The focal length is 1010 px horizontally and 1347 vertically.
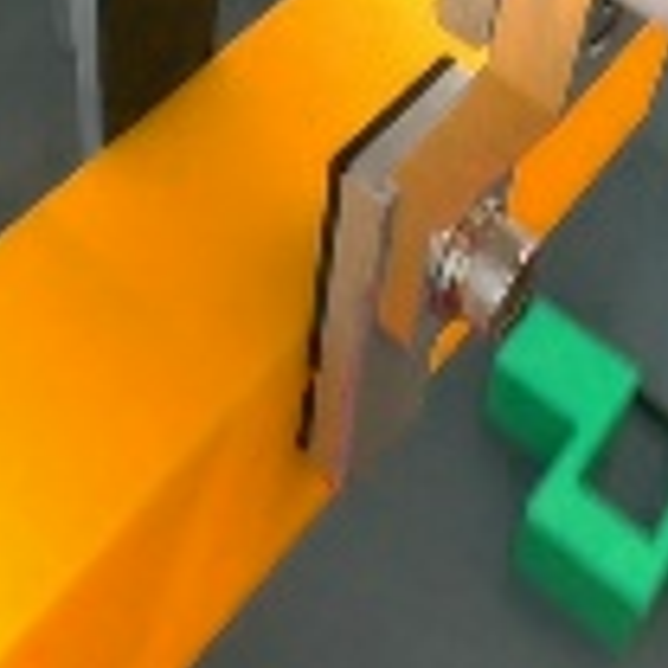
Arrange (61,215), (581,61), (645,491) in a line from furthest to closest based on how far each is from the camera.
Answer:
(645,491), (61,215), (581,61)

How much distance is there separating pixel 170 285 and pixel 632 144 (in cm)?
47.5

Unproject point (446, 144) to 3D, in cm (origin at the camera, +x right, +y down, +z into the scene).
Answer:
(1.3, -1.7, 12.7)

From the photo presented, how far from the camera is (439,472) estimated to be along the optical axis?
52.8cm

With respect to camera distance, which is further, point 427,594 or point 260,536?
point 427,594

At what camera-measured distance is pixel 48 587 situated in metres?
0.115

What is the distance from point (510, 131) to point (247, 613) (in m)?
0.362

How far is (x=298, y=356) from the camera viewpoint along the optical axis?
0.144 meters

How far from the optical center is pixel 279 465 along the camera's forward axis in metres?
0.153

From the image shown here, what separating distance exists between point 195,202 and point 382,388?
3.6 centimetres

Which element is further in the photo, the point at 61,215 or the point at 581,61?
the point at 61,215

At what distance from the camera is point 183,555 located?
13.9cm

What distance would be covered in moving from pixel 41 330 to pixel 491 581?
38.7 centimetres

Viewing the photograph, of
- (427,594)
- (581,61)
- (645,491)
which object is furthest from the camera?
(645,491)

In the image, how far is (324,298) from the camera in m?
0.140

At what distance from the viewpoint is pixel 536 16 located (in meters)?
0.121

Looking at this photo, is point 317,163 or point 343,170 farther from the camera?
point 317,163

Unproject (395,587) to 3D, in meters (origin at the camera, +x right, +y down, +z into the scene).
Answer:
(0.029, 0.091, 0.484)

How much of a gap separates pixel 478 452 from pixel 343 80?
1.244 feet

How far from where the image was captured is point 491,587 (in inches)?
19.37

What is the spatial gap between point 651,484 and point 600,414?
0.150 feet

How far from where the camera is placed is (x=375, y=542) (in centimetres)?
49.8

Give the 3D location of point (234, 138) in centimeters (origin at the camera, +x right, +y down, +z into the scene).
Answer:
(-1.6, -2.3, 16.3)
